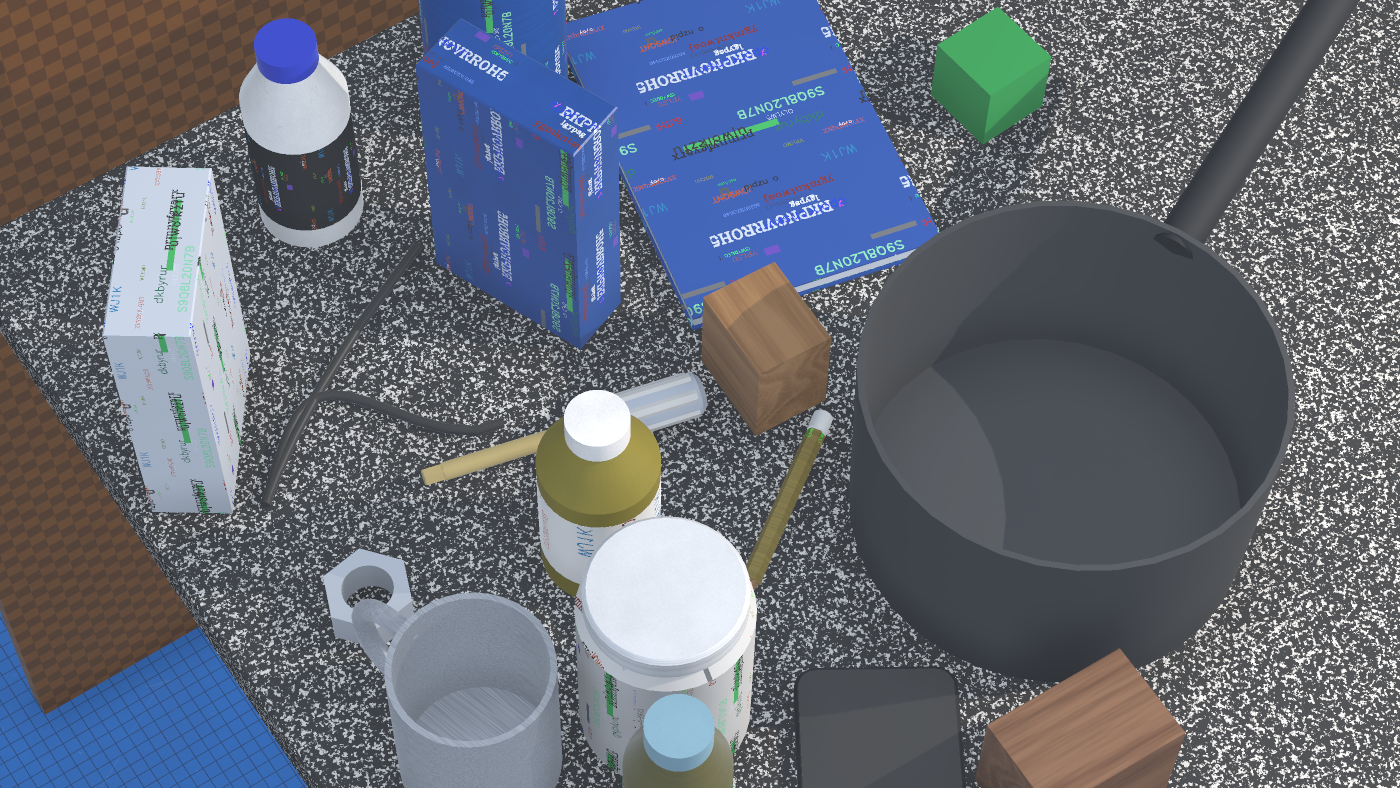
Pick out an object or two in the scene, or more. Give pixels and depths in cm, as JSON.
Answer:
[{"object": "pot", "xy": [1077, 414], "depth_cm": 147.7}, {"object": "cube", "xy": [990, 75], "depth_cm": 154.1}]

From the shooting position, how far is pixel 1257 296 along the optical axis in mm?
1382

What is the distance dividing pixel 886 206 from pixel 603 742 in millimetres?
344

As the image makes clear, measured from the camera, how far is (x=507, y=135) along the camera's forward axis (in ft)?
4.534

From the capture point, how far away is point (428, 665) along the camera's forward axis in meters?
1.354

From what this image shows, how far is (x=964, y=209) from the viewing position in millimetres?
1547

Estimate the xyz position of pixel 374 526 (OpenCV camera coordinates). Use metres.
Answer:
(-0.158, 0.064, 1.442)

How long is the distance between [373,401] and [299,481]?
0.181ft

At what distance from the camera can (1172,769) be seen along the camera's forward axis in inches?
53.46

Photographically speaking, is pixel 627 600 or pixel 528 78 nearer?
pixel 627 600

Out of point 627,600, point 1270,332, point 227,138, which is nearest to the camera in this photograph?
point 627,600

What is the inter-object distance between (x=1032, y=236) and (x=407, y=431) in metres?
0.321

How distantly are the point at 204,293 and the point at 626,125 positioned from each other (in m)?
0.298

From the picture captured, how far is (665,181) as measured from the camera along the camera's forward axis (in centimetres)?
154.1

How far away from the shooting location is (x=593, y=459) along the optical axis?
4.384 ft

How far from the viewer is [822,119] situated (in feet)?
5.129

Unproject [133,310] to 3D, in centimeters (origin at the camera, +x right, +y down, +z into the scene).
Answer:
(-25.1, -3.7, 131.7)

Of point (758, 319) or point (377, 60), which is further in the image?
point (377, 60)
